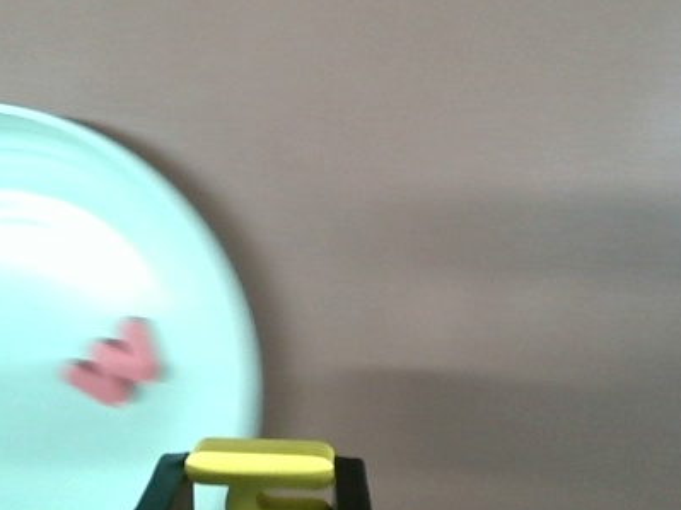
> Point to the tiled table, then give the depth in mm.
I can't find the tiled table in this picture.
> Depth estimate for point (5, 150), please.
Point (5, 150) sits about 235 mm away.
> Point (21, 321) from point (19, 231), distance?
Looks like 35 mm.
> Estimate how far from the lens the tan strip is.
I don't see any tan strip in this image.
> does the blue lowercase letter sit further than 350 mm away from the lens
I can't see the blue lowercase letter here.
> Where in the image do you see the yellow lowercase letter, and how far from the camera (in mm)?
(261, 486), 151 mm
